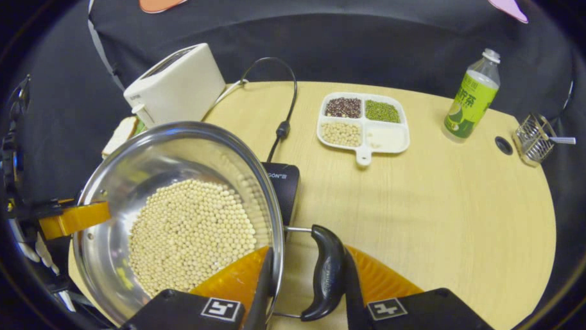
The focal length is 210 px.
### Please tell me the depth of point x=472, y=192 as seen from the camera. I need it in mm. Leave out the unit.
239

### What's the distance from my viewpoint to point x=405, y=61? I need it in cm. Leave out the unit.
43.7

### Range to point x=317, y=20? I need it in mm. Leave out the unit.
398

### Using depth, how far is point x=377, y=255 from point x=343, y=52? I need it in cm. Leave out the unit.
53.2

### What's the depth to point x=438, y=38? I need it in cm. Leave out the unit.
34.0

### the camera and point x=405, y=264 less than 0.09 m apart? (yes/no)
No.

